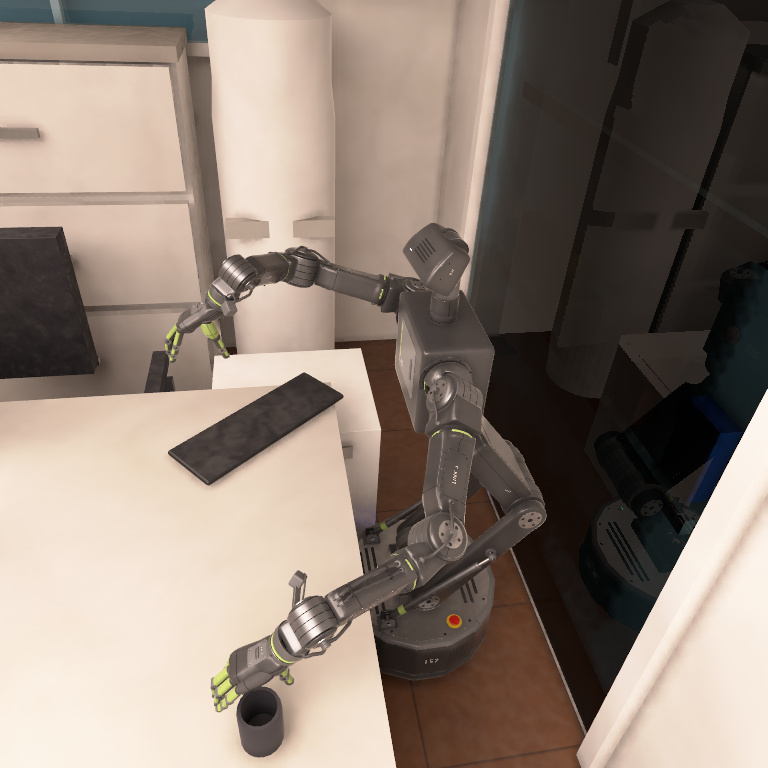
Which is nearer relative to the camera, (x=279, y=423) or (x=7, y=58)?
(x=279, y=423)

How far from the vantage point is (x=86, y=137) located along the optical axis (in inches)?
87.84

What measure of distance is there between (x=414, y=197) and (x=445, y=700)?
2287 mm

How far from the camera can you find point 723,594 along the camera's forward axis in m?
1.281

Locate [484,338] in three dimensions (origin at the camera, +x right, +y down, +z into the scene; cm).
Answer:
(22.8, -10.3, 142.8)

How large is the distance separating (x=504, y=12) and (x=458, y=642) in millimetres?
2112

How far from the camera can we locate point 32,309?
7.157 feet

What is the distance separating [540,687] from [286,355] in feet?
4.724

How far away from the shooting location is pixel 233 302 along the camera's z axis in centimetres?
127.8

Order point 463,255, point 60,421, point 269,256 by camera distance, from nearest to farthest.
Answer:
1. point 463,255
2. point 269,256
3. point 60,421

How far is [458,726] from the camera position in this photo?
76.62 inches

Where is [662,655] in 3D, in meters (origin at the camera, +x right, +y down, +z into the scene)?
(0.649, 0.633, 1.467)

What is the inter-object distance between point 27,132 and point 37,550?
1.501m

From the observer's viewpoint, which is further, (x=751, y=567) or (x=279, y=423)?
(x=279, y=423)

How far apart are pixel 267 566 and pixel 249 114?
1.581 m

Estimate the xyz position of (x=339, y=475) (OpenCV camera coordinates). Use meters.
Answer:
(-0.120, 0.247, 1.698)

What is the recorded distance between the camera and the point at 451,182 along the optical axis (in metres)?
2.993

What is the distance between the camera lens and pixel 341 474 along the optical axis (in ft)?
5.580

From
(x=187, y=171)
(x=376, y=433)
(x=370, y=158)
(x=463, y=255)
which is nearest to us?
(x=463, y=255)

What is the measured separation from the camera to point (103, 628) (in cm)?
130.9

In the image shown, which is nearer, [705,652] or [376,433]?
[705,652]

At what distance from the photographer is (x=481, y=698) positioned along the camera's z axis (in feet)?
6.626

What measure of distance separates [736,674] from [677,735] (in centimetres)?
31.8
